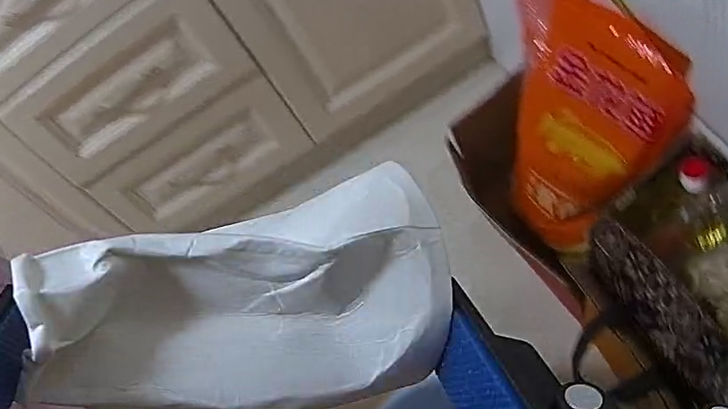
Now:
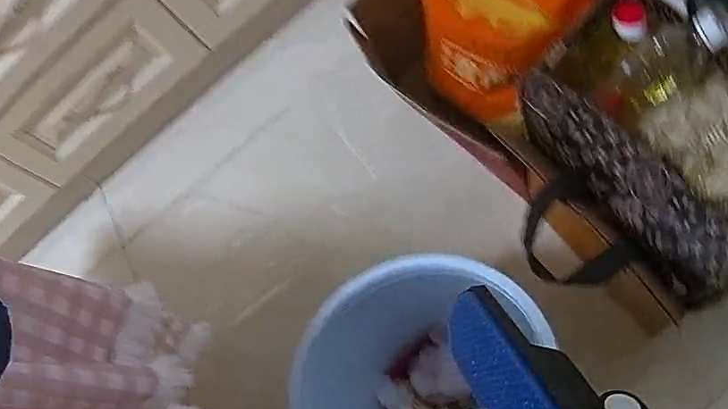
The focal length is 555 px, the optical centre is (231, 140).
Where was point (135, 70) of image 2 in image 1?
[243, 150]
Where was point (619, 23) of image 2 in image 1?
[684, 176]
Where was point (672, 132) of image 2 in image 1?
[713, 278]
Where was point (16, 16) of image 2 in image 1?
[145, 83]
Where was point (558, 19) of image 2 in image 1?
[633, 165]
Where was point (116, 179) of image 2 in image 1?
hidden
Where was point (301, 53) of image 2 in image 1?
[397, 158]
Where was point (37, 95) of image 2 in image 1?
[148, 157]
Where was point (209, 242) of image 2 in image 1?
hidden
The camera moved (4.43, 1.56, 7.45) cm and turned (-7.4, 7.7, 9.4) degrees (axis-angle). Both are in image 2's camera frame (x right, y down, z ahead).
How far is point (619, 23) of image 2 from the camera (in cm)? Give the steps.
In image 1: (684, 176)
Lens distortion: too large to triangulate
Depth by eye ≈ 43.1 cm
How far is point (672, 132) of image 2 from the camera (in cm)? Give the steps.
In image 1: (713, 278)
Lens distortion: too large to triangulate
Depth by eye ≈ 37.3 cm
